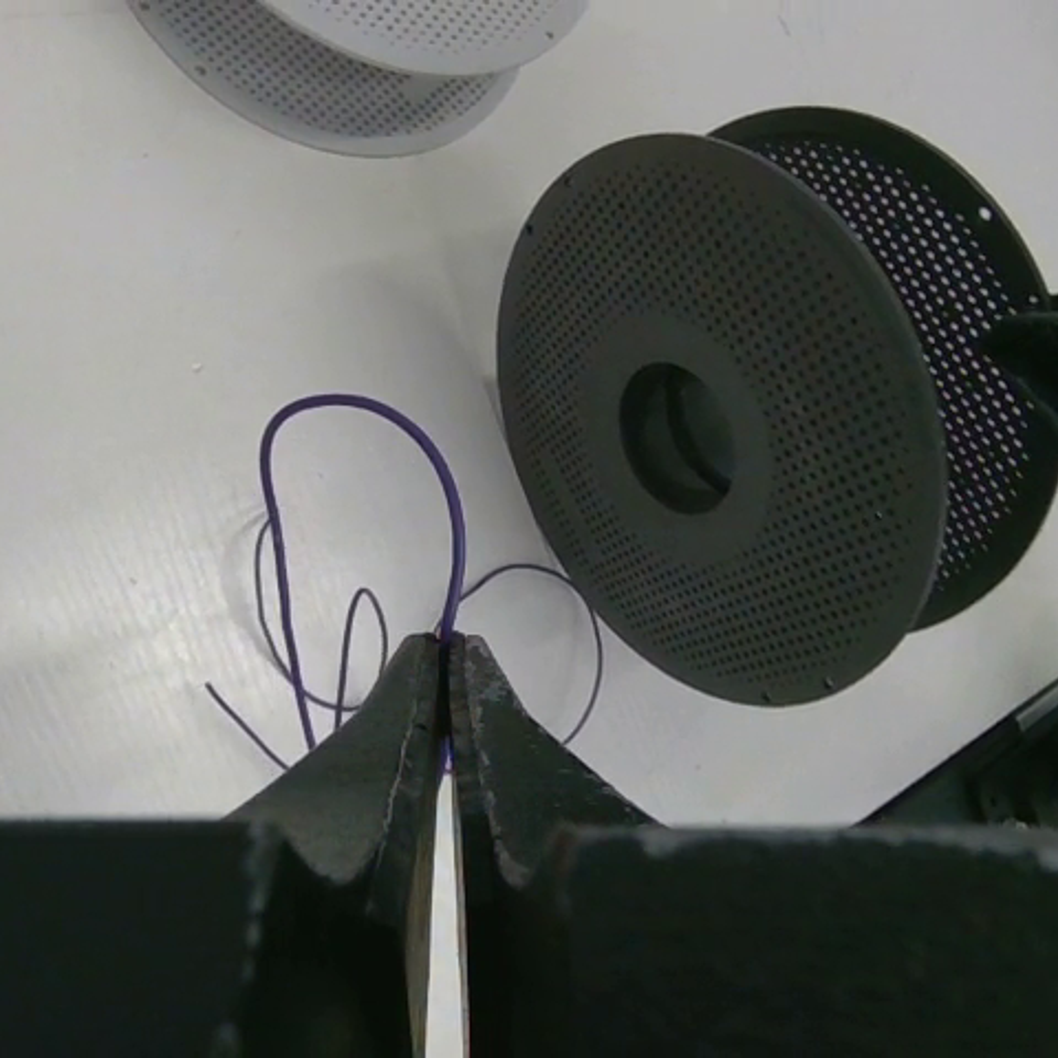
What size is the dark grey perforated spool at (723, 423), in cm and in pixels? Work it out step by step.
Actual size ~ 18.3 cm
Edge pixels: (629, 142), (815, 698)
Apparent size = sqrt((815 - 629)**2 + (698 - 142)**2) = 586 px
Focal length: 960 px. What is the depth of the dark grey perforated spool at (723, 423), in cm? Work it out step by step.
Depth = focal length * actual size / apparent size = 960 * 18.3 / 586 = 30.0 cm
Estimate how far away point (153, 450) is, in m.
0.352
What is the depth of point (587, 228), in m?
0.316
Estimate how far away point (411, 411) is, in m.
0.401
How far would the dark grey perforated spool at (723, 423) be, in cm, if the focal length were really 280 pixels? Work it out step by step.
Depth = focal length * actual size / apparent size = 280 * 18.3 / 586 = 8.7 cm
